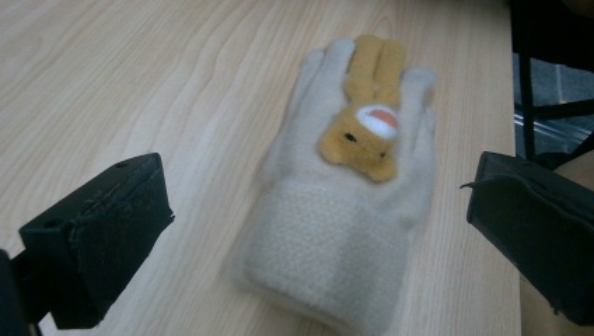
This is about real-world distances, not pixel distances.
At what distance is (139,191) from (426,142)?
177mm

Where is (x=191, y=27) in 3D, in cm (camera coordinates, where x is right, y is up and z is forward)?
(-8.5, 11.4, 24.3)

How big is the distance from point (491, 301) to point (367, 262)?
92 mm

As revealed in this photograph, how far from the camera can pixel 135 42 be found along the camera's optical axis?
8.98 inches

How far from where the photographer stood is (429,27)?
0.925ft

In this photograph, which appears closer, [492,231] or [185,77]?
[492,231]

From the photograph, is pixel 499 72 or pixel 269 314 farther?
pixel 499 72

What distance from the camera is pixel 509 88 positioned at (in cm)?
25.6

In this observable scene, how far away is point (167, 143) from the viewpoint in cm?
19.2

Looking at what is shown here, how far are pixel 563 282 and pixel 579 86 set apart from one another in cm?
162.2

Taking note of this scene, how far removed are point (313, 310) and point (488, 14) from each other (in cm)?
33.4

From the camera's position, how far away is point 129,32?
233mm

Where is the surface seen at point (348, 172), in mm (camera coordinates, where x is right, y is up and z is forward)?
(25, -2, 148)

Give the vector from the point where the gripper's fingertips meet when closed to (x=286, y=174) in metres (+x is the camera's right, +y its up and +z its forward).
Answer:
(-0.015, -0.001, 0.043)

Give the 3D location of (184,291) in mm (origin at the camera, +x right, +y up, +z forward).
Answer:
(-57, -63, 154)

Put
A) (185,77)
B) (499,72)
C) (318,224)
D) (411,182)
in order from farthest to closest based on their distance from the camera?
(499,72) → (185,77) → (411,182) → (318,224)

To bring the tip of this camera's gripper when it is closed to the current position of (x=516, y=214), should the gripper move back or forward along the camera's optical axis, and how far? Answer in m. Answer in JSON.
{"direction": "back", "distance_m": 0.040}

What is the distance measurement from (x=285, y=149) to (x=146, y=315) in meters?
0.107

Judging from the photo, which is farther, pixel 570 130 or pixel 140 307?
pixel 570 130

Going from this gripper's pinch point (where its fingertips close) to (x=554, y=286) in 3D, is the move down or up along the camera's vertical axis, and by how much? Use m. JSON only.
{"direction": "down", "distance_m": 0.023}

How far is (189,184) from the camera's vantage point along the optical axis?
181 mm

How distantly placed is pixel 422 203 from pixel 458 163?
0.216ft

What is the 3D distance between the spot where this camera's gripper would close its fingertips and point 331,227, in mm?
34

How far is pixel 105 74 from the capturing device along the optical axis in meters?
0.211

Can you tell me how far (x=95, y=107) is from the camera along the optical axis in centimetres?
19.8

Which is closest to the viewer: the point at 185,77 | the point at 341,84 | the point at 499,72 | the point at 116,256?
the point at 116,256

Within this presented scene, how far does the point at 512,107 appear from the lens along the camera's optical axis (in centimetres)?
24.6
